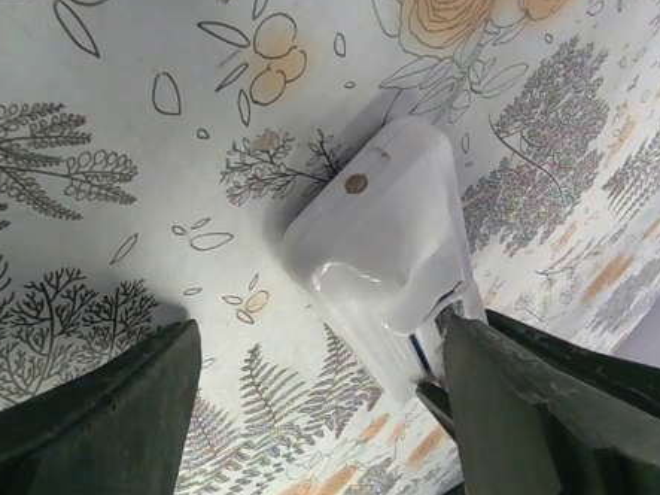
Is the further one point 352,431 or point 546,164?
point 352,431

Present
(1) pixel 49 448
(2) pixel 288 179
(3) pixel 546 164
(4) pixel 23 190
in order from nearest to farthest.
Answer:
(1) pixel 49 448, (4) pixel 23 190, (2) pixel 288 179, (3) pixel 546 164

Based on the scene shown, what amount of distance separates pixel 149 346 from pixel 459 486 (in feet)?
1.730

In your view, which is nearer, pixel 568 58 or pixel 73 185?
pixel 73 185

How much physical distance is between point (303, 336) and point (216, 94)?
9.7cm

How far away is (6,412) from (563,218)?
26.3cm

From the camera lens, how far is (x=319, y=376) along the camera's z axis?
8.65 inches

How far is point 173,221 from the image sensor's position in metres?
0.124

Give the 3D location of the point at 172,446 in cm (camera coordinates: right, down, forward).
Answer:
(-3.4, 4.3, 13.7)

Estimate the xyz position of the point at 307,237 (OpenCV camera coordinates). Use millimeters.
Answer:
(-5, -2, 147)

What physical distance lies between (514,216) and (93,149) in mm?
186

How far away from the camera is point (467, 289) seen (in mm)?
190

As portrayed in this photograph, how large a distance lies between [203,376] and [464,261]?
0.078 meters

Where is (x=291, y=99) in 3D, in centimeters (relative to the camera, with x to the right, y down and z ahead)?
(-0.8, -2.9, 12.6)

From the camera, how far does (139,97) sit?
10.2 cm

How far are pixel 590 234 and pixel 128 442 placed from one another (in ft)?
1.003

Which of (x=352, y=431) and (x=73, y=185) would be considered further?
(x=352, y=431)

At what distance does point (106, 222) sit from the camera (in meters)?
0.113

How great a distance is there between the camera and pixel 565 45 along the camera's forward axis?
19.1 cm

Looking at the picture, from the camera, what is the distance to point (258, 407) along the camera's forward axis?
20.3 centimetres

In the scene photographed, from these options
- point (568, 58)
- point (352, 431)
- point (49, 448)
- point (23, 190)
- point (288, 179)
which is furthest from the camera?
point (352, 431)

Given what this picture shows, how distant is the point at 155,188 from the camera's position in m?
0.117

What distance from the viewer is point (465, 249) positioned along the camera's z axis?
177mm
